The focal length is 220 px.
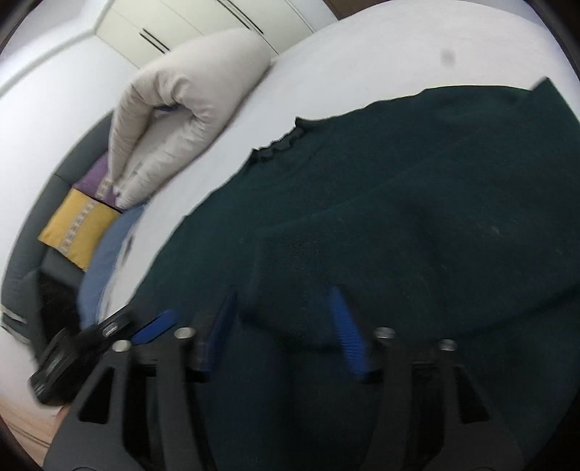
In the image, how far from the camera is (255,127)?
52.7 centimetres

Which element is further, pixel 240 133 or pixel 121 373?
pixel 240 133

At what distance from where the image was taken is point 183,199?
61.4cm

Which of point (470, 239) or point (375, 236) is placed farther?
point (375, 236)

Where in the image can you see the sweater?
(416, 180)

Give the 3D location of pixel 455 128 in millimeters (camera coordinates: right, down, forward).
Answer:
(199, -132, 178)

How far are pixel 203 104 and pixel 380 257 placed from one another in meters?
0.700

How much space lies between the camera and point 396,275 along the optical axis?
0.504 feet

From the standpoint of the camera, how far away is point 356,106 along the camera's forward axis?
29.5 centimetres

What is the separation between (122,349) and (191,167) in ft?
2.635

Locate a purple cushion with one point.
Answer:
[96,180]

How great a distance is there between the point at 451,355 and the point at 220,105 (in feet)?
2.559

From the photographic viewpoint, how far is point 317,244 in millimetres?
209

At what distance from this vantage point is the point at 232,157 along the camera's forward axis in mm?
520

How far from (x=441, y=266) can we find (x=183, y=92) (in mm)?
782

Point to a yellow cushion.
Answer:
(78, 228)

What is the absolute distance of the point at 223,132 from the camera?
71.2 centimetres

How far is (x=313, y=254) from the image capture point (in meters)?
0.206

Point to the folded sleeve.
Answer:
(293, 275)

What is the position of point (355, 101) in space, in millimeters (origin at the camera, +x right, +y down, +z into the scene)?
(116, -233, 304)

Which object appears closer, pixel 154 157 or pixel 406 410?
pixel 406 410
